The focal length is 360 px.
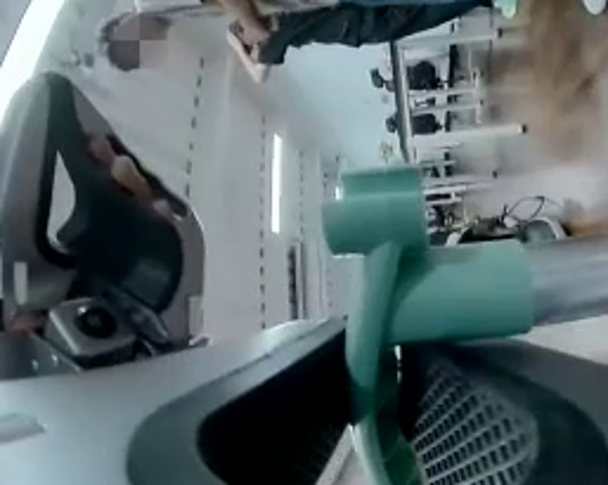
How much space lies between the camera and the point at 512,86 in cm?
166.6

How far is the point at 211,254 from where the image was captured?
3404 millimetres

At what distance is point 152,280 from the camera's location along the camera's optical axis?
6.76 inches

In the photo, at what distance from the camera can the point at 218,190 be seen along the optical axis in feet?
11.069

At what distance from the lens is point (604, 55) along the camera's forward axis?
70.0 cm

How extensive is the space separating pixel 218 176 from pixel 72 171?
3.337 meters

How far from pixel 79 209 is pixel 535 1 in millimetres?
1683

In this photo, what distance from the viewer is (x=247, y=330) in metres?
4.307

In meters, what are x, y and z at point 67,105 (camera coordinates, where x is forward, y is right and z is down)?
(0.157, -0.118, -0.060)

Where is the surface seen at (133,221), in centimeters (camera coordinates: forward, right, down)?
(16.9, -8.1, -0.8)

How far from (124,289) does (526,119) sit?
1.980 m

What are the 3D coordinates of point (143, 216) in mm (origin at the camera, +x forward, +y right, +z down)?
(169, -76, -10)

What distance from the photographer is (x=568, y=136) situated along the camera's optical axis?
1085mm

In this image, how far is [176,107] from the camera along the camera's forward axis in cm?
321.3

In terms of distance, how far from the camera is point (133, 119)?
9.027ft

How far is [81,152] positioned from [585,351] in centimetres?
170.6

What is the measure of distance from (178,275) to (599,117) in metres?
1.230
